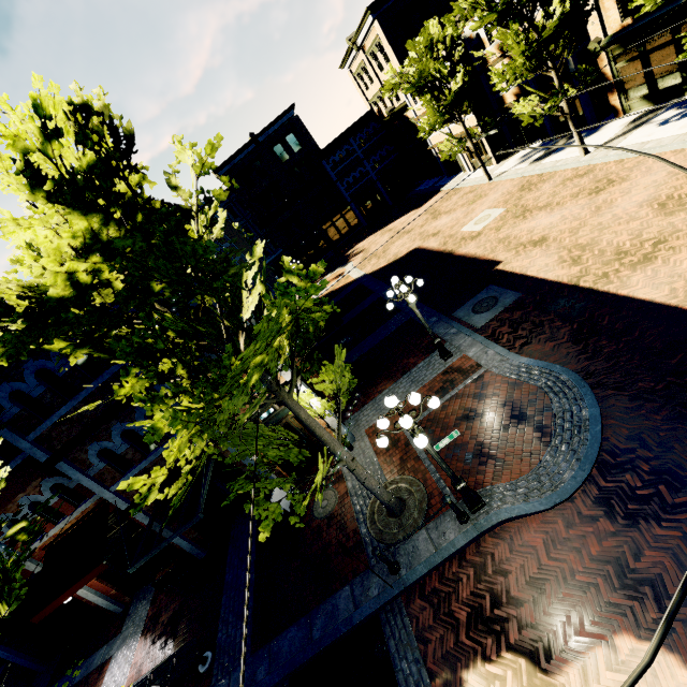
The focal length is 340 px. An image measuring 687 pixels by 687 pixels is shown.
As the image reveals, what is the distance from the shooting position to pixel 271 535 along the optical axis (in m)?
11.3

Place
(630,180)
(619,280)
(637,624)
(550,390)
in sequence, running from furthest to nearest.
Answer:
(630,180), (619,280), (550,390), (637,624)

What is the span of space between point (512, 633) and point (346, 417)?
857 cm

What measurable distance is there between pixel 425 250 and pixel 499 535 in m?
18.8

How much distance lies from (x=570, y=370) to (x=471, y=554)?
5256mm

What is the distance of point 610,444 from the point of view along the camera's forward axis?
7.18 m

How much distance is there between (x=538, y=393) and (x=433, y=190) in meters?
30.0

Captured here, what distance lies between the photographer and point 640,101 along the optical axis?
17.8 metres

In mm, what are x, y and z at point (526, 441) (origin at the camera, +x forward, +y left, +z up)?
(8328, -4437, -2381)

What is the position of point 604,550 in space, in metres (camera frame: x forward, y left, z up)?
(5.96, -4.54, -3.59)

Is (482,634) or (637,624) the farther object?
(482,634)

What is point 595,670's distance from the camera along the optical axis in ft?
16.5

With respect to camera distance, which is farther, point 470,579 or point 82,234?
point 470,579

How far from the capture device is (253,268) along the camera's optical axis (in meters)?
7.03

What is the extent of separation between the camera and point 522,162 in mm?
23641

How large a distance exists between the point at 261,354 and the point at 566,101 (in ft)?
69.0

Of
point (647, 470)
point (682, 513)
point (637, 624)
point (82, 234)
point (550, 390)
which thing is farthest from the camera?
point (550, 390)

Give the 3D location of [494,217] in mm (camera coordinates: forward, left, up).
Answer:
(19859, -8720, 7292)

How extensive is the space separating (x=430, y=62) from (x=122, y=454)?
25.7 m

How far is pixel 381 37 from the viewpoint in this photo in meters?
29.2

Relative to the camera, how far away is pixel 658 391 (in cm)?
739

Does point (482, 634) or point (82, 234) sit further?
point (482, 634)

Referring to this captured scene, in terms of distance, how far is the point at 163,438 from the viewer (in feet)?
36.0
